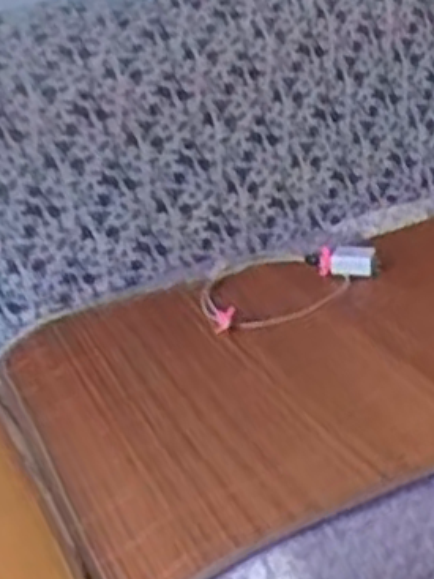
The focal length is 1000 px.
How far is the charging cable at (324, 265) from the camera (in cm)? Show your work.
Edges: (199, 303), (377, 271)
Actual size ≈ 24.5 cm
Size in pixels = √((377 - 199)² + (303 - 271)²) = 181 px
Distance = focal length · actual size / size in pixels = 1000 · 24.5 / 181 = 135.4 cm
